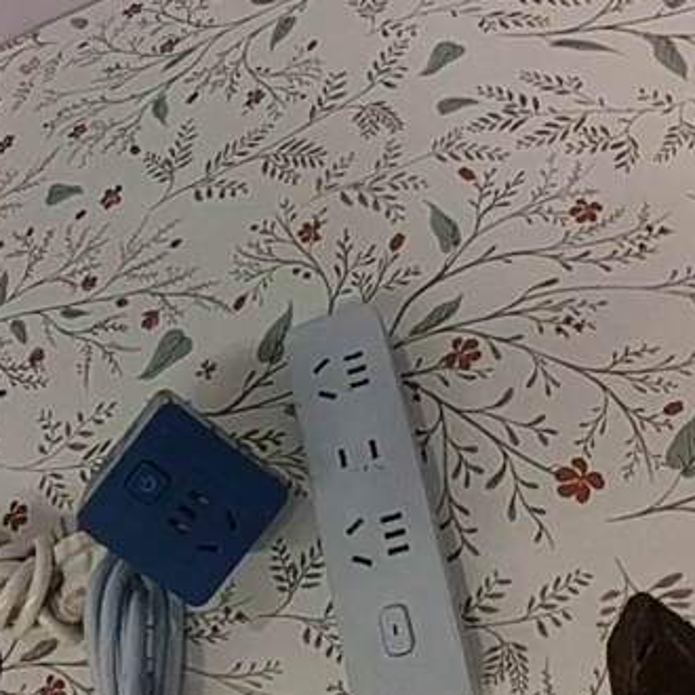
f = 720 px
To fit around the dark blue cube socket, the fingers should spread 0.061 metres.
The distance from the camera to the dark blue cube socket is 0.249 metres.
